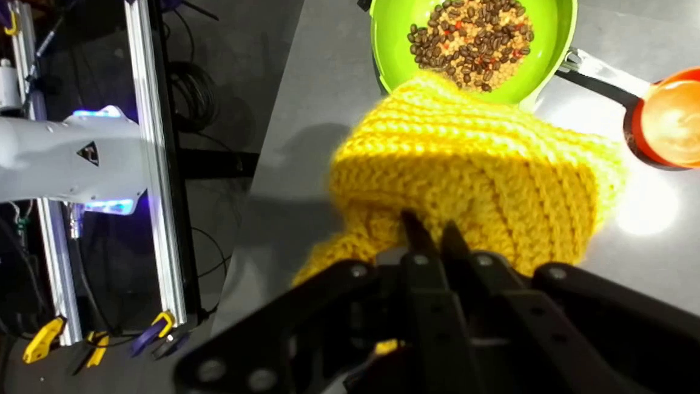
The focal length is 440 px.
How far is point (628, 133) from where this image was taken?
45.1 cm

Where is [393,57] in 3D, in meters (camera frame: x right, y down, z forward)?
(0.047, -0.152, 0.486)

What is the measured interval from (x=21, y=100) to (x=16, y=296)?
35.3 centimetres

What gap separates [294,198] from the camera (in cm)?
57.8

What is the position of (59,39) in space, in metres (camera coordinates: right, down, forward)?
(-0.503, -0.272, 0.771)

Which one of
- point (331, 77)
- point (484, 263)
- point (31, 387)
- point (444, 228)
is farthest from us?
point (31, 387)

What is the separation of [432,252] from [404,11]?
40.9 centimetres

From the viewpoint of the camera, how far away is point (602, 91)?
1.501 ft

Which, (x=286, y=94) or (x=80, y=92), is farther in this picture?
(x=80, y=92)

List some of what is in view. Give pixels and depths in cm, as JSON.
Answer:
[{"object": "cloth", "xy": [475, 178], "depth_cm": 16.8}]

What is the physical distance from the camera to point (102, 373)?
5.825ft

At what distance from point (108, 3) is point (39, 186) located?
0.331 m

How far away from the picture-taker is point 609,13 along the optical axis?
17.75 inches

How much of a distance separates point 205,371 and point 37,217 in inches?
34.32

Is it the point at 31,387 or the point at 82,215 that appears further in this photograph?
the point at 31,387

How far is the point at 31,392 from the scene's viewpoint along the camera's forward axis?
1903 millimetres

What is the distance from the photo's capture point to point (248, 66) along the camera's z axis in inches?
59.64

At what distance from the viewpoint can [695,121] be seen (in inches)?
16.79
